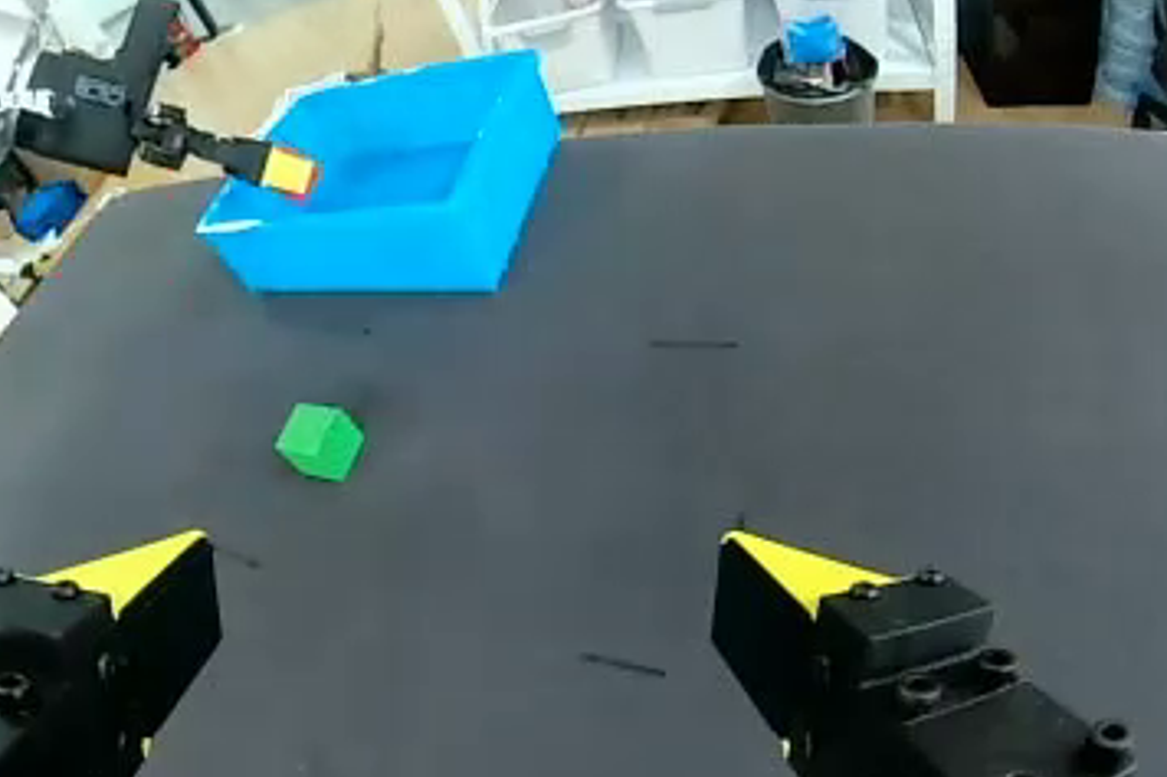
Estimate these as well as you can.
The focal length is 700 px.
Find the true width of the green cube at [319, 440]. In mm, please.
42 mm

